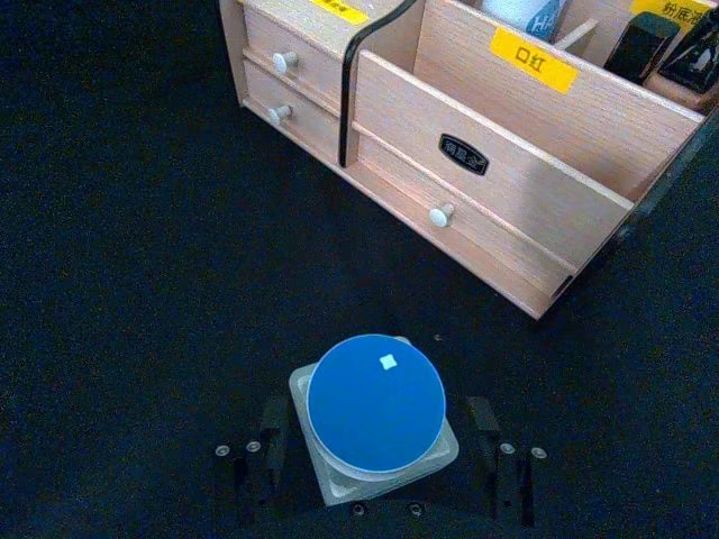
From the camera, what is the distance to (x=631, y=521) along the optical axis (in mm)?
204

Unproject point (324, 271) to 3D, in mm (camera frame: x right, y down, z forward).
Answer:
(-20, 1, 267)

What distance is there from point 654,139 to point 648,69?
1.40 inches

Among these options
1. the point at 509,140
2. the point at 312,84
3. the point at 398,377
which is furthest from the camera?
the point at 312,84

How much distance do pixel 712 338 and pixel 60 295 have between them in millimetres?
378

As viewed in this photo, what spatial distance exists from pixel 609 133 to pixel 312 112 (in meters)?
0.18

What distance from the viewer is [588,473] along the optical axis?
214 mm

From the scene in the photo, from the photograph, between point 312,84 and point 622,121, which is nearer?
point 622,121

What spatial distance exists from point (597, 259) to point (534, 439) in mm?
96

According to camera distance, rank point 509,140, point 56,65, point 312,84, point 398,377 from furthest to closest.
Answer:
point 56,65, point 312,84, point 509,140, point 398,377

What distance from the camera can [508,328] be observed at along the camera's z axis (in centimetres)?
25.3

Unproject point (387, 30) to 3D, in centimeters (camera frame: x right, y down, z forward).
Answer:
(1.7, -13.5, 24.8)

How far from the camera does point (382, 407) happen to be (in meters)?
0.17

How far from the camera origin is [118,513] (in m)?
0.20

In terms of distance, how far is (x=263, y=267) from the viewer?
0.875 feet

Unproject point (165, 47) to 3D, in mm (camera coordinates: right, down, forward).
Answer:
(-168, -196, 386)

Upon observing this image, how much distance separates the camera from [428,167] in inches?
10.05

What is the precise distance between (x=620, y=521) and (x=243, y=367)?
0.644ft

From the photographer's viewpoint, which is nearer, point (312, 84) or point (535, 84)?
point (535, 84)

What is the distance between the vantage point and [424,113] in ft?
0.77

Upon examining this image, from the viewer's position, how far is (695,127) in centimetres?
19.8

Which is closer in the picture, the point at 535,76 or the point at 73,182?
the point at 535,76

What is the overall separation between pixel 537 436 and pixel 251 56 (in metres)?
0.30
